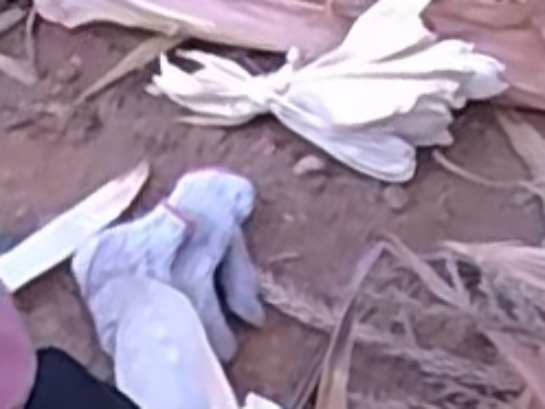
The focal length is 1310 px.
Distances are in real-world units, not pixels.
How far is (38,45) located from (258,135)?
0.22m

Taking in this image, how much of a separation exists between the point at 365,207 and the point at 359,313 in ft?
0.47

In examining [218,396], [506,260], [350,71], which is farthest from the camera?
[350,71]

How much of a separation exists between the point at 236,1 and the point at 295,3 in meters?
0.05

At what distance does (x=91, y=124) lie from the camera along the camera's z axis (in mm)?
1069

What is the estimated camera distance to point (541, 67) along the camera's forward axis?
1025 millimetres

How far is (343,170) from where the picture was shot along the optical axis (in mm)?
1004

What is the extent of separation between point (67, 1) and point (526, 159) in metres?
0.40

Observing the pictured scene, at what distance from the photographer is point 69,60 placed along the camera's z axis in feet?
3.65

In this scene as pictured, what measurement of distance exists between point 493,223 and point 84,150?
0.33 meters

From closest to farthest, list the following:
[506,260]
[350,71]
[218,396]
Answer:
1. [218,396]
2. [506,260]
3. [350,71]

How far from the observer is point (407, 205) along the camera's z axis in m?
0.99

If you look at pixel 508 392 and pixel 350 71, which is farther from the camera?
pixel 350 71

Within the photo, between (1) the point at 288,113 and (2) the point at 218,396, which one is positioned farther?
(1) the point at 288,113

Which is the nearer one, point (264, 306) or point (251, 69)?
point (264, 306)

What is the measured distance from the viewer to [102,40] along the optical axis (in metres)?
1.12

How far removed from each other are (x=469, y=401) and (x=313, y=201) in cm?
22.0

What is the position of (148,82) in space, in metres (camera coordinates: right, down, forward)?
(-0.100, -0.098, 1.070)

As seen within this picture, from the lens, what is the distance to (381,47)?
0.97m

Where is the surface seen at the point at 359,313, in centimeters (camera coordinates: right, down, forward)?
(5.7, 7.2, 86.2)

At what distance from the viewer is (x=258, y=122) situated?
1.03m

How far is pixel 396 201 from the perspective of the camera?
3.247 ft

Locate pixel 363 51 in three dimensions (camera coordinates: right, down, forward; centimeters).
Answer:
(6.8, -11.4, 97.8)
